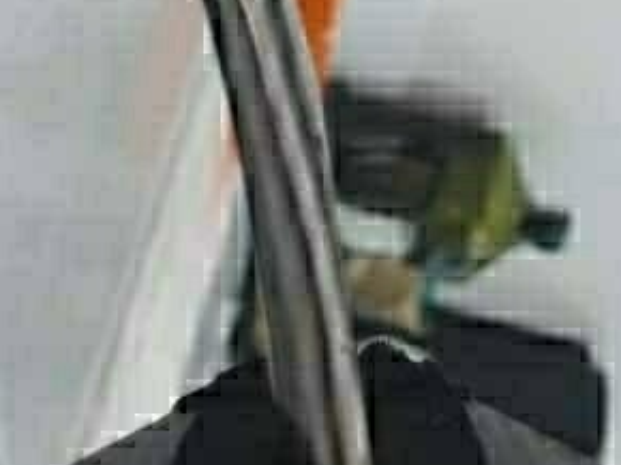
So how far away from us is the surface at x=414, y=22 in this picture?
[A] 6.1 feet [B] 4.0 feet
[B]
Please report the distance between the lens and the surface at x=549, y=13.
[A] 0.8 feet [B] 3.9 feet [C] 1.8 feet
[B]
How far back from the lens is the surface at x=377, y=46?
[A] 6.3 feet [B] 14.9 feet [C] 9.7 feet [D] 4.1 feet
[D]
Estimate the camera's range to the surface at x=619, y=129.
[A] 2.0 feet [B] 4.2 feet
[B]
